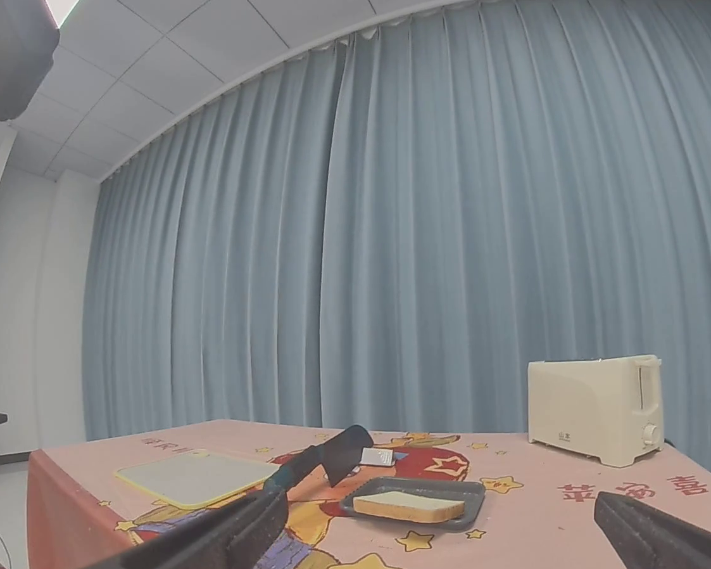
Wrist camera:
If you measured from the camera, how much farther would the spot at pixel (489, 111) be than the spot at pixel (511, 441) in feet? 2.5
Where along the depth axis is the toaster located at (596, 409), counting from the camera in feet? 1.2
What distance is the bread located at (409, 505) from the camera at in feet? 0.9
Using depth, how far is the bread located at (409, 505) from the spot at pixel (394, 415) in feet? 3.4
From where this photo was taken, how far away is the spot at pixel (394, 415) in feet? 4.1
